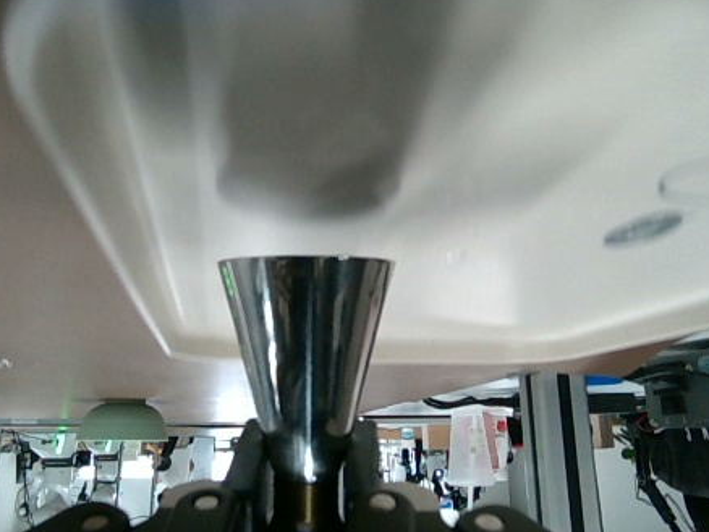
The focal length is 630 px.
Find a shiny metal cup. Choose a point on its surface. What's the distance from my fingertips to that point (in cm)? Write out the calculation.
Where the fingertips would meet: at (308, 479), depth ≈ 16.4 cm
Shiny metal cup: at (305, 312), depth ≈ 12.6 cm
Ahead = object depth - fingertip depth = 12.6 - 16.4 = -3.8 cm
Right of the fingertips ≈ 0.2 cm
Down from the fingertips ≈ -4.8 cm
Distance = √(ahead² + right² + down²) = √((-3.8)² + 0.2² + (-4.8)²) = 6.1 cm
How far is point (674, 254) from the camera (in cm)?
19.9
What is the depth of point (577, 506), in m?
0.46
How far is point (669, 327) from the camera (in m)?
0.27
